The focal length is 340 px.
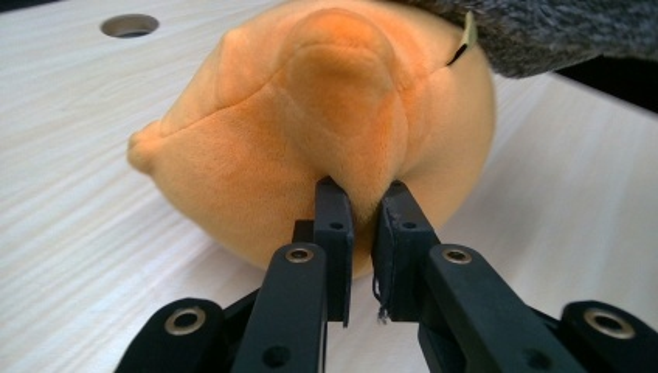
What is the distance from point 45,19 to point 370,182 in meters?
0.375

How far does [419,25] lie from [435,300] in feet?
0.261

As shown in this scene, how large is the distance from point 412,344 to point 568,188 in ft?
0.539

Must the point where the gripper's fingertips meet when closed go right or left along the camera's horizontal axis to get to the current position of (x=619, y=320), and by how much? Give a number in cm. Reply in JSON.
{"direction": "right", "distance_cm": 3.8}

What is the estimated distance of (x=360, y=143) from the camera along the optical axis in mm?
89

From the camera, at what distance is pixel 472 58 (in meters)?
0.107

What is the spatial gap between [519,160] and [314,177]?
0.204 metres

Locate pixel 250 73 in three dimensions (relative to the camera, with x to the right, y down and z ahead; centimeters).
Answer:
(-2.2, -3.2, 9.5)

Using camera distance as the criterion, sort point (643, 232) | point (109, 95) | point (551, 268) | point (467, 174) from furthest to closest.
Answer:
1. point (109, 95)
2. point (643, 232)
3. point (551, 268)
4. point (467, 174)

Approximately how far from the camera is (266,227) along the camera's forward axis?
4.17 inches

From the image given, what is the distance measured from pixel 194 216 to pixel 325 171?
0.164 ft

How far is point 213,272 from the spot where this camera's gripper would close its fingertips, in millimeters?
91

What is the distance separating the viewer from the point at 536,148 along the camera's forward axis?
0.837ft

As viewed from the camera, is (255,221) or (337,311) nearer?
(337,311)

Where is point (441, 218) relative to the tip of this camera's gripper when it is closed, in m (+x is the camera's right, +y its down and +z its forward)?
(0.033, 0.005, 0.014)

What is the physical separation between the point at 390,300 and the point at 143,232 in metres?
0.148

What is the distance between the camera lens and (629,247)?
0.660ft

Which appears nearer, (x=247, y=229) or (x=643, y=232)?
(x=247, y=229)

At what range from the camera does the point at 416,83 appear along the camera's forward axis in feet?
0.308

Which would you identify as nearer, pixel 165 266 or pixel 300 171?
pixel 300 171

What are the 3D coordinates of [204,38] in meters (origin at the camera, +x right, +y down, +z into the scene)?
(-0.116, -0.138, 0.312)

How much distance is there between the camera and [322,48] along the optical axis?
0.082 meters

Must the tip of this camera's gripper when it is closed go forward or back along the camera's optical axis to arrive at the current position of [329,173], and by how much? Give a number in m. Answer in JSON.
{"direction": "back", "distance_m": 0.018}

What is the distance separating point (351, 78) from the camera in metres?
0.084

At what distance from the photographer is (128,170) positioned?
0.661 ft

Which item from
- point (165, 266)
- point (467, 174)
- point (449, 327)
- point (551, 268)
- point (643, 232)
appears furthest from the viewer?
point (643, 232)

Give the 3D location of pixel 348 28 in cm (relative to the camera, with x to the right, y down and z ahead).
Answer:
(0.5, -3.9, 8.4)
